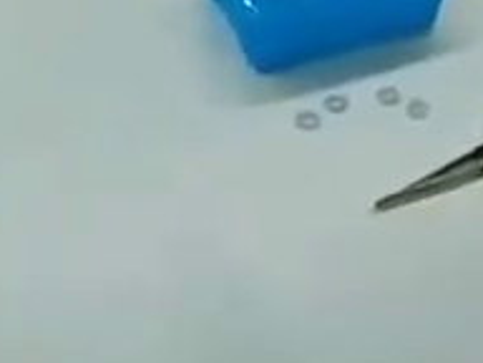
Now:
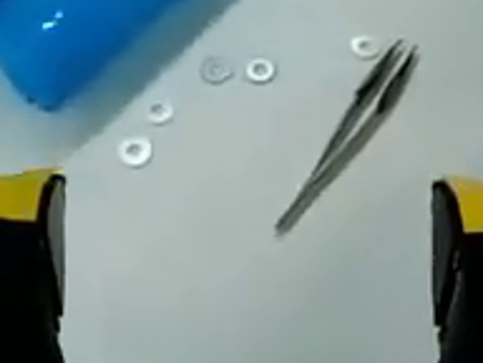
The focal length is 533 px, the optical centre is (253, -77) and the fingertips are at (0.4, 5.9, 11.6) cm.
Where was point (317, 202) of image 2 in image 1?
[412, 205]
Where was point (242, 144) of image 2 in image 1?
[383, 148]
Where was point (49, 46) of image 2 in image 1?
[277, 34]
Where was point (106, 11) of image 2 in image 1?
[327, 28]
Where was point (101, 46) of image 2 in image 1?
[313, 48]
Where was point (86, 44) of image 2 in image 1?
[303, 43]
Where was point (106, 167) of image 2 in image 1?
[284, 123]
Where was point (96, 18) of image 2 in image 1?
[317, 30]
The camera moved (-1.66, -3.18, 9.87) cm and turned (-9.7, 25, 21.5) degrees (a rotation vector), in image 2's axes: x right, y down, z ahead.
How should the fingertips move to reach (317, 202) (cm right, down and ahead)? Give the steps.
In image 1: (412, 205)
Lens distortion: large, but it has little effect on this depth
Corrected for the turn = (412, 205) rotated by (9.7, -25, -21.5) degrees = (242, 59)
Parallax in y = 59 - 202 = -143 px
Pixels from centre = 59 - (-77) = 136 px
Depth = (focal length * move down - pixels from centre * move ahead) / parallax = (533 * (-3.18) - 136 * 9.87) / (-143) = (-1694.94 - 1342.32) / (-143) = -3037.26 / (-143) = 21.2 cm
Right of the camera: about 2.8 cm
Down from the camera: about 12.3 cm
From the fingertips = (right, down, depth) - fingertips = (2.8, 12.3, 21.2) - (0.4, 5.9, 11.6) = (2.4, 6.4, 9.6) cm
Between the fingers? no
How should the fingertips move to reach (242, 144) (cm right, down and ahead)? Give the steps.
In image 1: (383, 148)
Lens distortion: large, but it has little effect on this depth
Corrected for the turn = (383, 148) rotated by (9.7, -25, -21.5) degrees = (203, 27)
Parallax in y = 27 - 144 = -117 px
Pixels from centre = 27 - (-77) = 104 px
Depth = (focal length * move down - pixels from centre * move ahead) / parallax = (533 * (-3.18) - 104 * 9.87) / (-117) = (-1694.94 - 1026.48) / (-117) = -2721.42 / (-117) = 23.3 cm
Right of the camera: about -0.5 cm
Down from the camera: about 10.2 cm
From the fingertips = (right, down, depth) - fingertips = (-0.5, 10.2, 23.3) - (0.4, 5.9, 11.6) = (-0.9, 4.3, 11.7) cm
Between the fingers? no
